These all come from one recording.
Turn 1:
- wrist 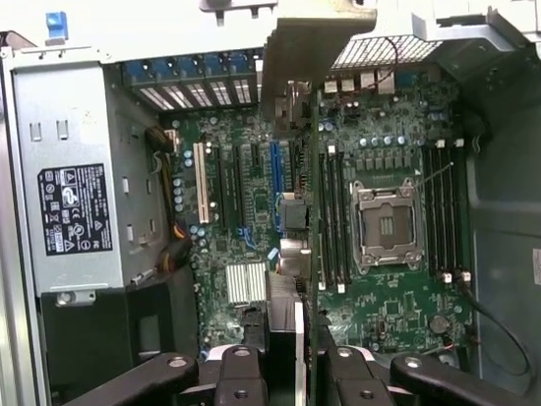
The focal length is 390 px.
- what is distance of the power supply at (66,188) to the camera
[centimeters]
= 28.0
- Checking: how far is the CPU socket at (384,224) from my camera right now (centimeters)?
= 42.5
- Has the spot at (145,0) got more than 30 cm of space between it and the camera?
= yep
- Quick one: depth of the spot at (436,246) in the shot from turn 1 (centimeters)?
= 42.6
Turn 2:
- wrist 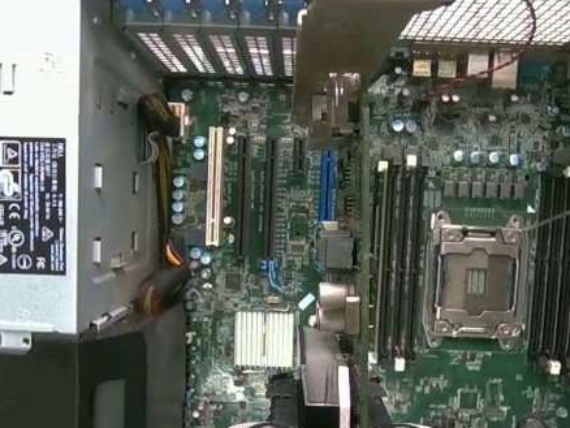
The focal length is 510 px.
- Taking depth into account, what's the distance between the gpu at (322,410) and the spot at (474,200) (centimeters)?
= 30.2
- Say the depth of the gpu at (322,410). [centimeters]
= 11.3
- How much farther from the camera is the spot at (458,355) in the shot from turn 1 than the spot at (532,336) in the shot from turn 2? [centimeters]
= 6.9
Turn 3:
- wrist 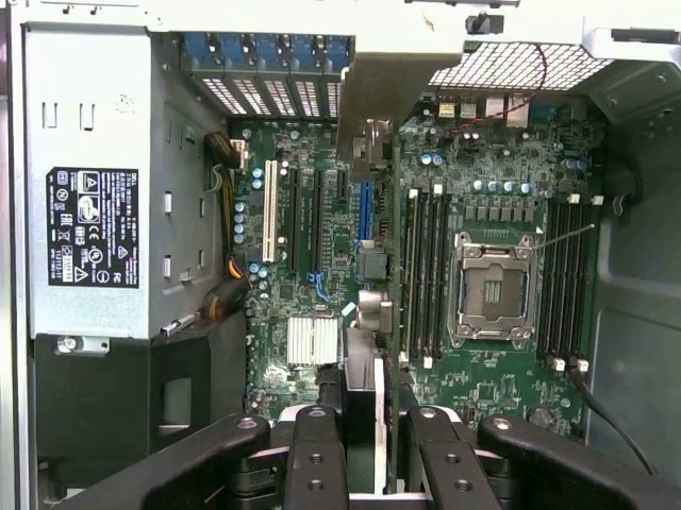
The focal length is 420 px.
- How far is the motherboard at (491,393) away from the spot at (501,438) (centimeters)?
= 30.8
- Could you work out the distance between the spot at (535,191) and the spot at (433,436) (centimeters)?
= 32.1
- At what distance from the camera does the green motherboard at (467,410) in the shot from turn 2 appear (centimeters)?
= 38.1
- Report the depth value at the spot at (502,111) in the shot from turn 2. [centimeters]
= 37.9
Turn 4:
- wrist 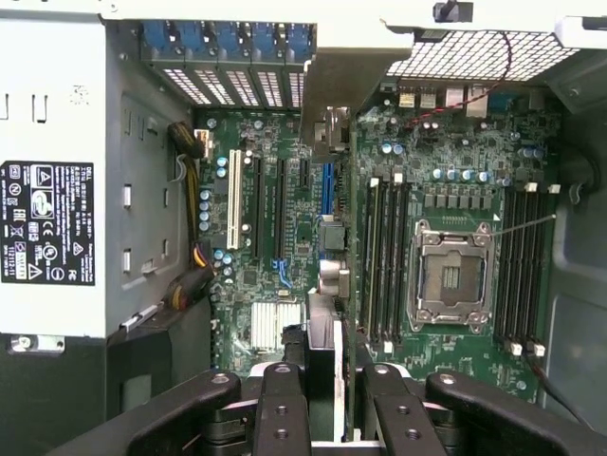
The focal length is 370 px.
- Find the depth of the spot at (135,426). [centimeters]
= 8.1
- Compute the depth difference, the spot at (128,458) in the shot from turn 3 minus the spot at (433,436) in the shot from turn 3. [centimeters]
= 13.6
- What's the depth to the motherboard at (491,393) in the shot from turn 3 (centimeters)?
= 37.7
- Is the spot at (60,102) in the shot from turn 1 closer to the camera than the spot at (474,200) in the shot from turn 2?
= yep
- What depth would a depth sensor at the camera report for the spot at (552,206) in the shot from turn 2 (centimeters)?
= 37.6
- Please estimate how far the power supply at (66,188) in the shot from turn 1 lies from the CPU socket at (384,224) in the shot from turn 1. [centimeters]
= 31.2
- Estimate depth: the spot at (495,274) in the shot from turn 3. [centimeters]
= 36.7
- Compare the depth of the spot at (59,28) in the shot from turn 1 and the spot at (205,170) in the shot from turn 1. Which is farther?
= spot at (205,170) in the shot from turn 1
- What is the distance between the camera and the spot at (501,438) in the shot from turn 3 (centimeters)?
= 9.7
